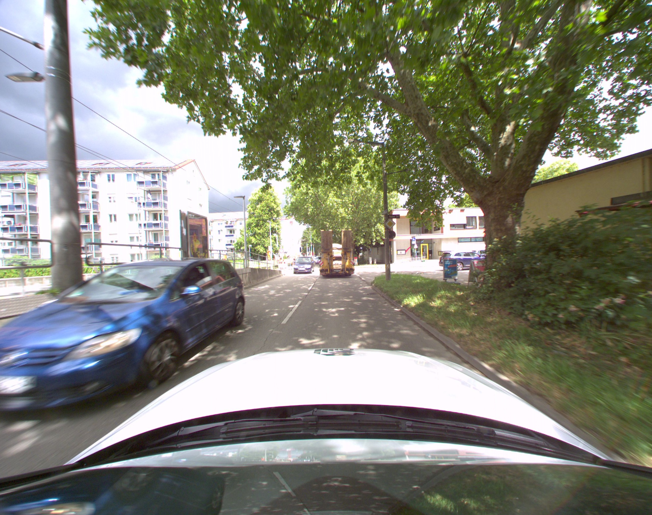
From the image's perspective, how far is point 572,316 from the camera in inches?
142

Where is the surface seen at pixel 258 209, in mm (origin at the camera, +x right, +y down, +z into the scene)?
(-17050, -10907, 57615)

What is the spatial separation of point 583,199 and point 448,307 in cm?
814

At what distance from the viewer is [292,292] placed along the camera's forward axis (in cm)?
1071

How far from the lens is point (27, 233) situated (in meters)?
31.5

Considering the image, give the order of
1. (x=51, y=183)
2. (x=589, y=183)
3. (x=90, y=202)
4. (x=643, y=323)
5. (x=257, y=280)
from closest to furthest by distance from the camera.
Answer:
(x=643, y=323) < (x=51, y=183) < (x=589, y=183) < (x=257, y=280) < (x=90, y=202)

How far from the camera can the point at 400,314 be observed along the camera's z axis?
20.7 ft

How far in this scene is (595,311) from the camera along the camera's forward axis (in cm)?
350

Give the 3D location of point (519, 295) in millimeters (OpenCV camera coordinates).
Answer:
(3625, 749, 4690)

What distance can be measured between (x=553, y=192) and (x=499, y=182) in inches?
246

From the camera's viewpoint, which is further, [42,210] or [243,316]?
[42,210]

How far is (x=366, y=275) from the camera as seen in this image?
19.5 metres

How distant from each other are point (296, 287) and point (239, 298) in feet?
23.4

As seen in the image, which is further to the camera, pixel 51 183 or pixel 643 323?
pixel 51 183

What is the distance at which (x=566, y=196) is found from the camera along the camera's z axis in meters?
9.61

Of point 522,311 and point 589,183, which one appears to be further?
point 589,183

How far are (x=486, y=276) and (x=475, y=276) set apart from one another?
41cm

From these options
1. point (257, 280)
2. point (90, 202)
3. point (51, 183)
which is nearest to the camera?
point (51, 183)

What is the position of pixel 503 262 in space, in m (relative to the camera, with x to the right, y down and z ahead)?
(3.50, 0.14, 4.95)

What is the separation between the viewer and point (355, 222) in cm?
3799

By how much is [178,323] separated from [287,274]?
1831cm

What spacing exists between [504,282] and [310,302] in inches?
218

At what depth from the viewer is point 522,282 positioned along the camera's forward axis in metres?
4.80
